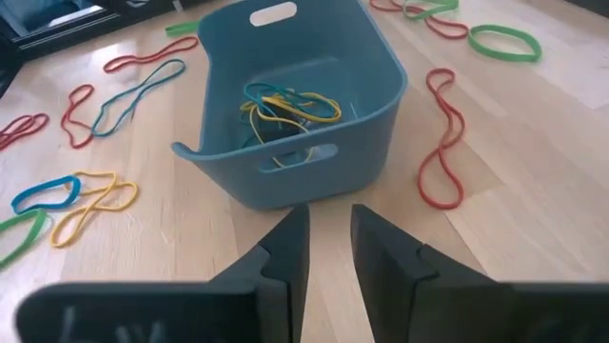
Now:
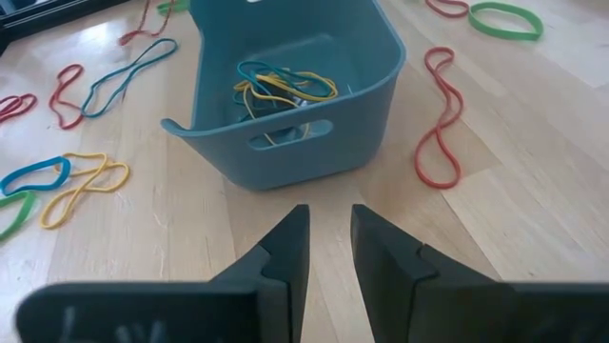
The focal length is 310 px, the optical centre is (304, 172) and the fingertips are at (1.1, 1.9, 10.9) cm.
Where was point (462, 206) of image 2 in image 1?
[465, 227]
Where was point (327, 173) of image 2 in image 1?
[332, 194]
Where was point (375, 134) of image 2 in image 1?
[378, 157]
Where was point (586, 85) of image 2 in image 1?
[585, 106]
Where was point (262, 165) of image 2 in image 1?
[269, 186]
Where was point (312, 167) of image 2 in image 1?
[318, 188]
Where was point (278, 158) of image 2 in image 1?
[285, 180]
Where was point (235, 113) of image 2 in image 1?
[241, 134]
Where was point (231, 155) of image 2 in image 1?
[239, 178]
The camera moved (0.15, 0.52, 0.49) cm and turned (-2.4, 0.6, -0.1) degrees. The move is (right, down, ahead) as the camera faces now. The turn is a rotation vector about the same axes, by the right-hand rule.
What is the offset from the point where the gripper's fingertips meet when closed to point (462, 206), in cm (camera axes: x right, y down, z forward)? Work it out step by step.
Same point in image 1: (465, 227)
Lens distortion: small
Corrected for the turn = (465, 227) rotated by (2.4, -0.6, 0.1) degrees = (460, 214)
Shift in y = 214 − 206 = 8 px, too small to triangulate
Estimated depth ≈ 19.0 cm
Right of the camera = (x − centre x) × depth ÷ focal length = (462 − 304) × 19.0 ÷ 310 = 9.7 cm
Down from the camera = (y − centre y) × depth ÷ focal length = (206 − 172) × 19.0 ÷ 310 = 2.1 cm
Offset = (right, down, depth) − fingertips = (9.7, 2.1, 19.0) − (1.1, 1.9, 10.9) = (8.6, 0.2, 8.1) cm
Between the fingers? no
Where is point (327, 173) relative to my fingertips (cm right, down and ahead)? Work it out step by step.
Same point in image 1: (332, 194)
Lens distortion: small
Corrected for the turn = (332, 194) rotated by (2.4, -0.6, 0.1) degrees = (329, 181)
Shift in y = 181 − 173 = 8 px, too small to triangulate
Estimated depth ≈ 21.3 cm
Right of the camera = (x − centre x) × depth ÷ focal length = (327 − 304) × 21.3 ÷ 310 = 1.6 cm
Down from the camera = (y − centre y) × depth ÷ focal length = (173 − 172) × 21.3 ÷ 310 = 0.1 cm
Offset = (right, down, depth) − fingertips = (1.6, 0.1, 21.3) − (1.1, 1.9, 10.9) = (0.5, -1.8, 10.4) cm
Between the fingers? no
